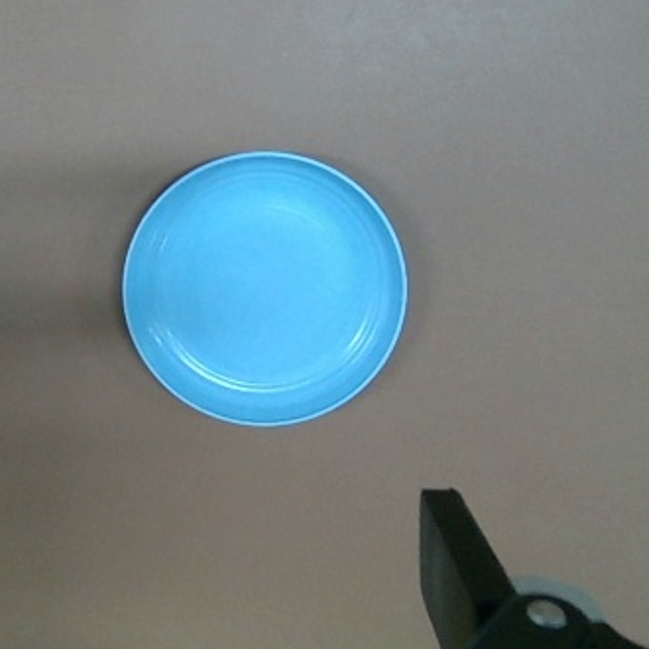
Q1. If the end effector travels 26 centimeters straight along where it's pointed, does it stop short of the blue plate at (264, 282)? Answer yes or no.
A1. yes

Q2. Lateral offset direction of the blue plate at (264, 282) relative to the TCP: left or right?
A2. right

